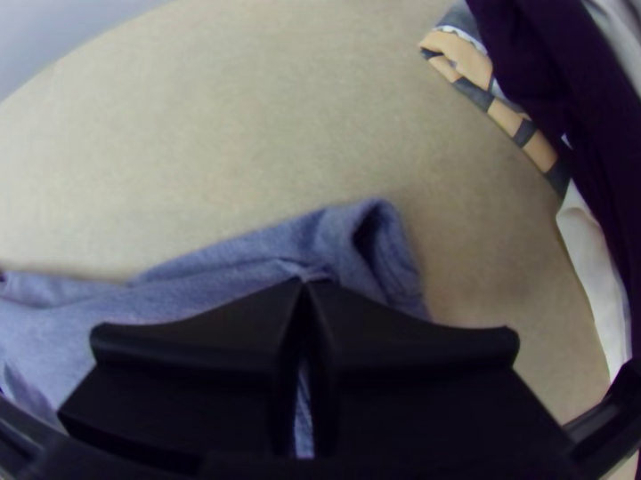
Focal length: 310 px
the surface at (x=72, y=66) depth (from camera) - 16.4 centimeters.
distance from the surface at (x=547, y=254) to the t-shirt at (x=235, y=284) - 13.3 centimeters.
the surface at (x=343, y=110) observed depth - 12.6 centimeters.
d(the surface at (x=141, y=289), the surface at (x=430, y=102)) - 15.7 centimeters.
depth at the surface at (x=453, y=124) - 11.8 centimeters.
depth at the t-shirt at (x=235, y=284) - 11.8 centimeters.
